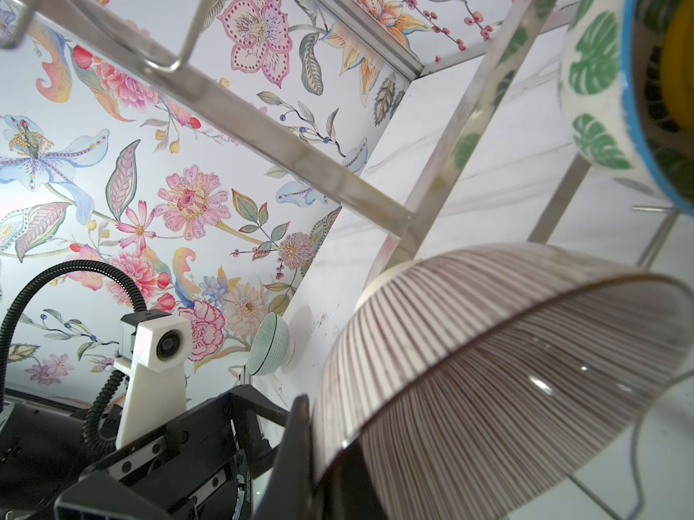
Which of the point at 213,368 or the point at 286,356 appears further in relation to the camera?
the point at 213,368

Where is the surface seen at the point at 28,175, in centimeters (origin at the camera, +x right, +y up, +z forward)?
(-61.2, 15.1, 48.7)

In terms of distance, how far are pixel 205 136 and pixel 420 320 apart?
633 millimetres

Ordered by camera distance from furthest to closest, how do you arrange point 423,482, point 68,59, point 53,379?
point 53,379
point 68,59
point 423,482

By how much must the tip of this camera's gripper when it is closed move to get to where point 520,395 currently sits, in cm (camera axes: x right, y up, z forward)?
(8.4, -0.7, 3.9)

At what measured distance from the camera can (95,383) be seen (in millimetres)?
663

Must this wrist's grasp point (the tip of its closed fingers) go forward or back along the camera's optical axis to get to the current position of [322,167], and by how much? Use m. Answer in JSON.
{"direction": "forward", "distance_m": 0.019}

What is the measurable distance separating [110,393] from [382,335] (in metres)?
0.250

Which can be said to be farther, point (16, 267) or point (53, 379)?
point (53, 379)

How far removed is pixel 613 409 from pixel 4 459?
334 millimetres

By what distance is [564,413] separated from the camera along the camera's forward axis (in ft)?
0.422

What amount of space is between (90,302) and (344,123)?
0.684m

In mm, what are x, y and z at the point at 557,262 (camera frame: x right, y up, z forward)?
(48, 0, 73)

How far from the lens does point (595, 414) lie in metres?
0.123

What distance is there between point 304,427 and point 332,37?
68.1 centimetres

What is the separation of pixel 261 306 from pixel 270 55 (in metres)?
0.528

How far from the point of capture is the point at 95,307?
60.5 centimetres

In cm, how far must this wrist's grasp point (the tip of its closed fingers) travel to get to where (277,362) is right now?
45.2

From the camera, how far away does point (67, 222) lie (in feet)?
1.751

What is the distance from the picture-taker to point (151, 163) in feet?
1.794

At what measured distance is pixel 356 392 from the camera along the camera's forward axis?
0.219ft

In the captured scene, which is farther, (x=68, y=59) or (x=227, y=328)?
(x=227, y=328)

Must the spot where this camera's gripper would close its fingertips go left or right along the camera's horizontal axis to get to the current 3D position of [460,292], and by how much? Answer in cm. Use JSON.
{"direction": "right", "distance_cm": 3.9}

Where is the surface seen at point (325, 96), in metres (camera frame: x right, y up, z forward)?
(-0.049, 0.330, 0.609)

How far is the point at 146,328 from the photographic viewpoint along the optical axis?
0.190 metres

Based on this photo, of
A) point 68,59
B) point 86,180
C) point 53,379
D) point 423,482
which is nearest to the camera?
point 423,482

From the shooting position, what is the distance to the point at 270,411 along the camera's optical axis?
0.226m
